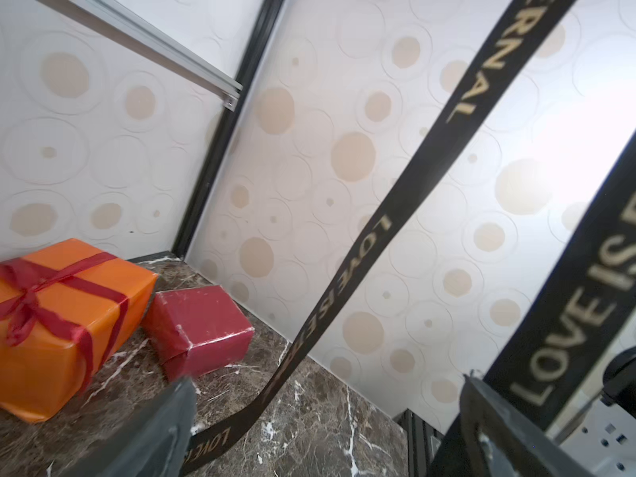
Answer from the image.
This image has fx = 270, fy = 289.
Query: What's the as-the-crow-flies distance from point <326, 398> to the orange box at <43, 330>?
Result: 46.2 cm
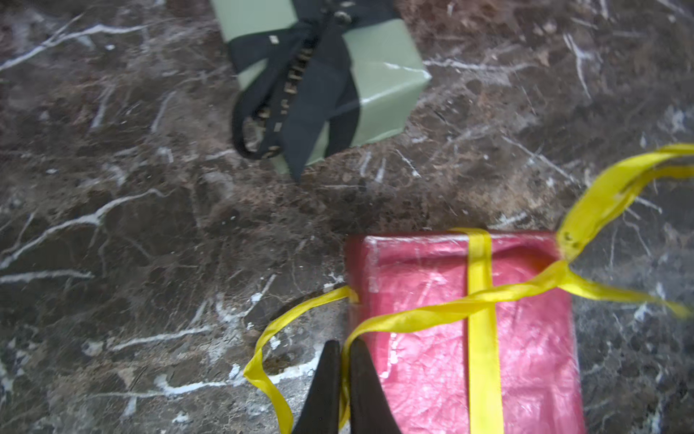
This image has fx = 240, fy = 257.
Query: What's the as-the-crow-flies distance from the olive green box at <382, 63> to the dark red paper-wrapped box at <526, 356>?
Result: 19.8 cm
